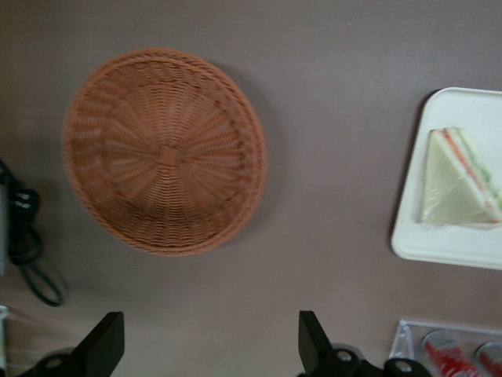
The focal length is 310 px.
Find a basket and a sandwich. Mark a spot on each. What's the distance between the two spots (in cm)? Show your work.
Basket: at (165, 149), depth ≈ 46.4 cm
Sandwich: at (455, 184), depth ≈ 45.7 cm
Gap in the image plane ≈ 44.4 cm
Depth gap = 46.4 − 45.7 = 0.7 cm
Distance = √(gap in the image plane² + depth gap²) = √(44.4² + 0.7²) = 44.4 cm
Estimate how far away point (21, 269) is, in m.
0.555
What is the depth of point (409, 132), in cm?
44.8
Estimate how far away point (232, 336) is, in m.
0.565
